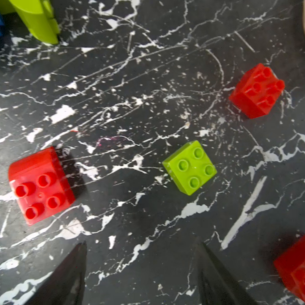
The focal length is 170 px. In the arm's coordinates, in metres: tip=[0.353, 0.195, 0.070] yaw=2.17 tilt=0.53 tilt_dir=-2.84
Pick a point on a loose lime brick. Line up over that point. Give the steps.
Loose lime brick: pixel (189, 167)
Going straight down, the gripper lands at: (131, 217)
Offset right in the picture ≈ 0.047 m
Offset up in the picture ≈ 0.043 m
Picture right, in the arm's axes = (cos(yaw), sin(yaw)) = (cos(2.17), sin(2.17)) = (-0.564, 0.826)
Picture up, in the arm's axes = (-sin(yaw), cos(yaw)) = (-0.826, -0.564)
Move = offset right · picture right + offset up · picture up = 0.047 · (-0.564, 0.826) + 0.043 · (-0.826, -0.564) = (-0.062, 0.015) m
Target = tip + move = (0.353, 0.195) + (-0.062, 0.015) = (0.291, 0.210) m
Distance to move = √((-0.062)² + 0.015²) = 0.064 m
Lined up to begin with (within 0.02 m)? 0.064 ≥ 0.02, so no
